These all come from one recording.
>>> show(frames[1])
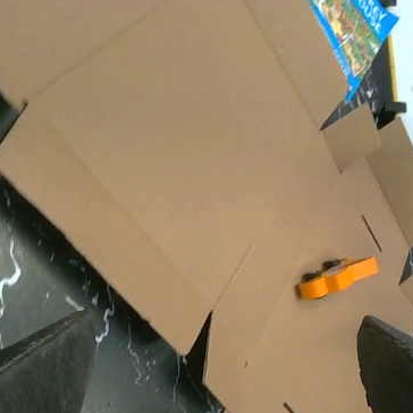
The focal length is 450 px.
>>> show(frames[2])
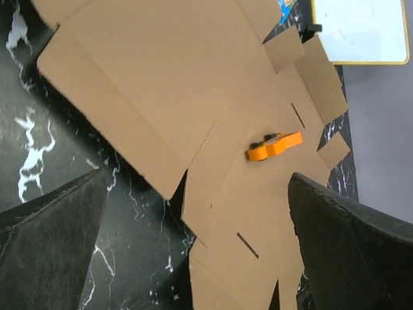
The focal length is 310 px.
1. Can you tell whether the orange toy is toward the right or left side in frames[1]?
right
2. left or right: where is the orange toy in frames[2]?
right
